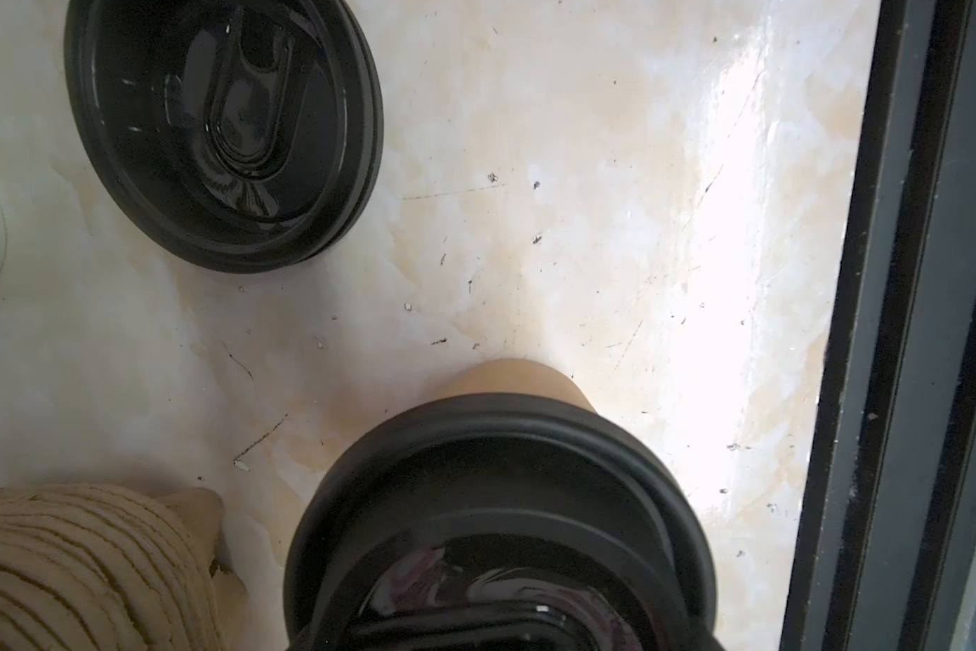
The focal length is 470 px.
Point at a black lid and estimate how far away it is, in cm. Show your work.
Location: (226, 98)
Edge pixels: (78, 126), (381, 126)
Size in the image = 381 - 78 = 303 px
Actual size ≈ 9.1 cm
Depth = focal length * actual size / size in the image = 470 * 9.1 / 303 = 14.1 cm
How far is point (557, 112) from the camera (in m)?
0.16
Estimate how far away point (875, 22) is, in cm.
15.0
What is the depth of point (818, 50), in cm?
15.3
